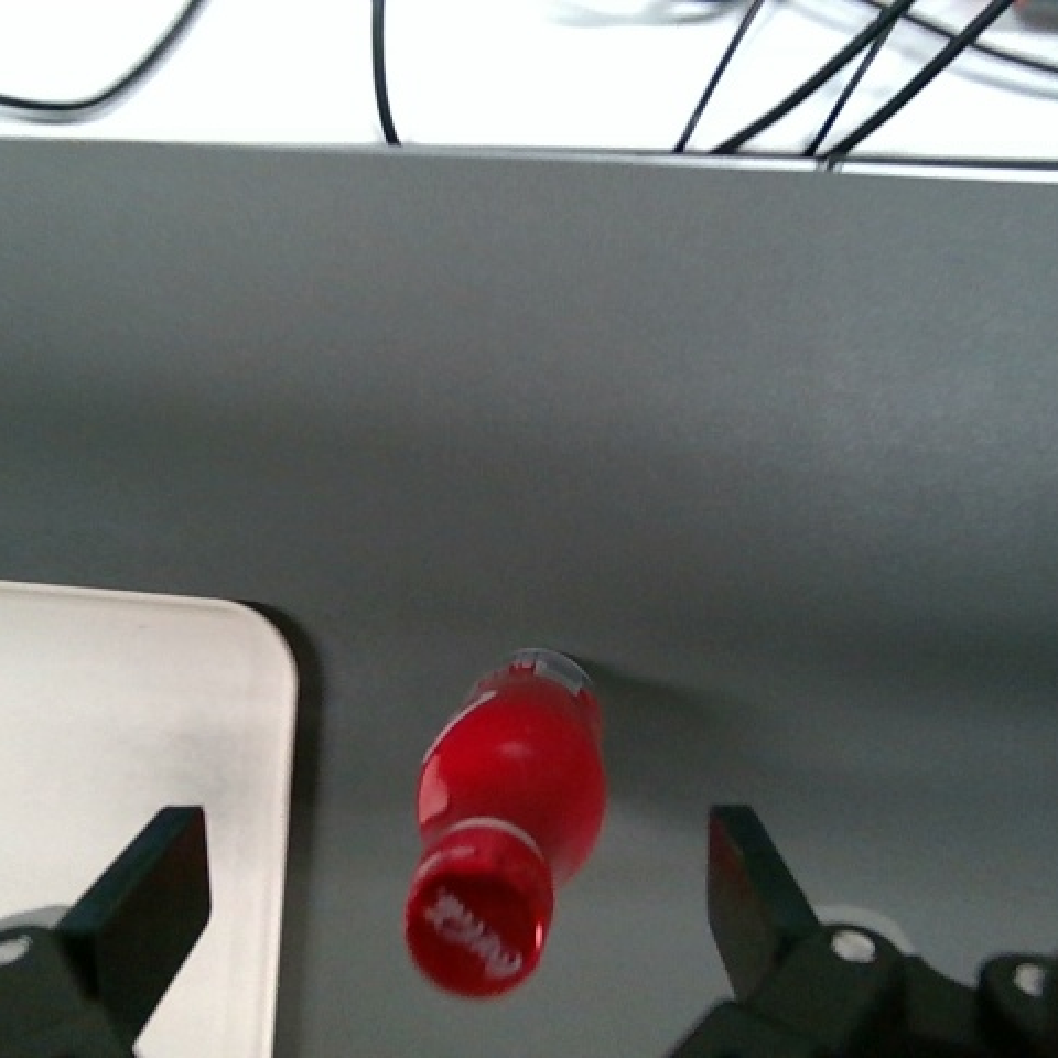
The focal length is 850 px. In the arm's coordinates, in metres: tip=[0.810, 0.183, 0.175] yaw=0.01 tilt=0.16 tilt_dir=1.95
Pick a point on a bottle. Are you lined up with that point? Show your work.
Bottle: at (514, 772)
Spot straight below the gripper: (476, 750)
Gap right in the picture ≈ 0.009 m
Gap up in the picture ≈ -0.004 m
Picture right, in the arm's axes = (cos(yaw), sin(yaw)) = (cos(0.01), sin(0.01)) = (1.000, 0.010)
Picture up, in the arm's axes = (-sin(yaw), cos(yaw)) = (-0.010, 1.000)
Move = gap right × picture right + gap up × picture up = 0.009 × (1.000, 0.010) + (-0.004) × (-0.010, 1.000) = (0.009, -0.004) m
Target = tip + move = (0.810, 0.183) + (0.009, -0.004) = (0.819, 0.179) m
Distance to move = √(0.009² + (-0.004)²) = 0.010 m
Lined up (within 0.02 m)? 0.010 < 0.02, so yes
